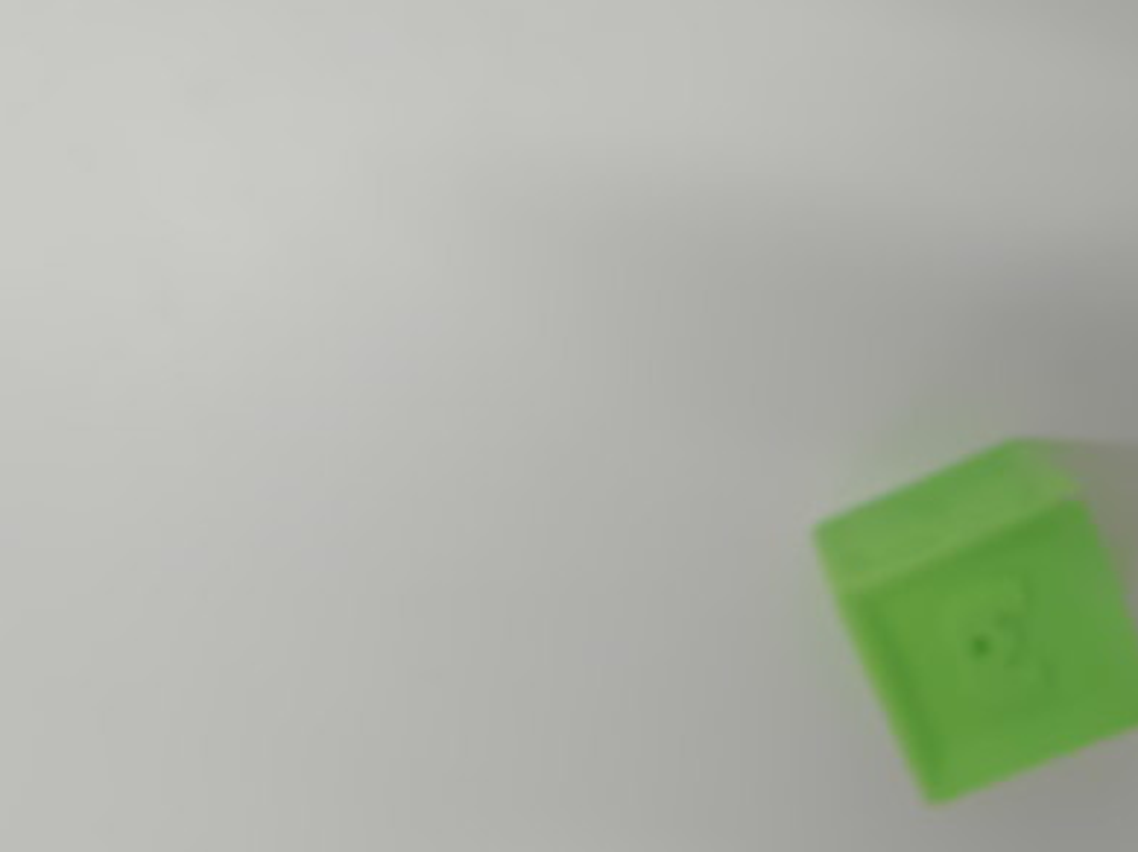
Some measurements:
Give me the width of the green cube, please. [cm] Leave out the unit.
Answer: 5.4
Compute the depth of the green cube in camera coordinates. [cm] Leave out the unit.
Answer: 30.4
